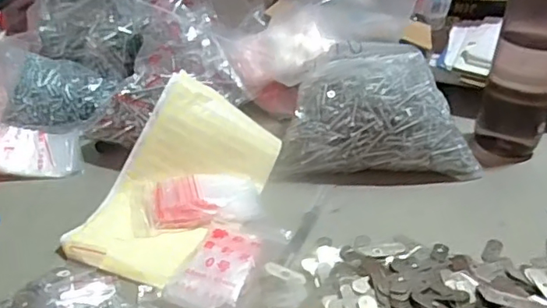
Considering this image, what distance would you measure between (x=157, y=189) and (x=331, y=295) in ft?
0.613

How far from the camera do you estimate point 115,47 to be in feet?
2.138

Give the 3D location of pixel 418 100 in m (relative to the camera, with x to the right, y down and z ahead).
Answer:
(0.136, -0.050, 0.553)

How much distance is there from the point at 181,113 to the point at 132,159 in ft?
0.212

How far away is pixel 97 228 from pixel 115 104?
140mm

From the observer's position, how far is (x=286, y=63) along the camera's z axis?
1.946 feet

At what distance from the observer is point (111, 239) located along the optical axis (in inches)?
18.01

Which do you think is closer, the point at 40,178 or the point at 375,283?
the point at 375,283

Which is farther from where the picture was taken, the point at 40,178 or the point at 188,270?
the point at 40,178

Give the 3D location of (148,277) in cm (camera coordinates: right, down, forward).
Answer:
(-9.7, 9.5, 43.4)

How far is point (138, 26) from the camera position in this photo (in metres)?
0.652

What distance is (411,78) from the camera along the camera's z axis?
56.7 cm

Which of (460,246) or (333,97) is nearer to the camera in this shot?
(460,246)

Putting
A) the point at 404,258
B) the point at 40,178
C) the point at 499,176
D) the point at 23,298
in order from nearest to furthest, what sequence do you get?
the point at 23,298 < the point at 404,258 < the point at 40,178 < the point at 499,176

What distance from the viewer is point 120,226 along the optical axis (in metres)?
0.476

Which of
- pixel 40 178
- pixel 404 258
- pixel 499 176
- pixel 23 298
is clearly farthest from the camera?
pixel 499 176

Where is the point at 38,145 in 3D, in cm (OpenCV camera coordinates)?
(-23.3, -0.8, 54.6)

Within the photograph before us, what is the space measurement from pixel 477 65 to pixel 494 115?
9.9 cm

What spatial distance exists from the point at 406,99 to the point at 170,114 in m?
0.224

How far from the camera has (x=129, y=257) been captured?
0.445m

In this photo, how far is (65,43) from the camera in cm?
64.6

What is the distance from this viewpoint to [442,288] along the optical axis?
0.423m

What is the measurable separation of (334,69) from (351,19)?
78 millimetres
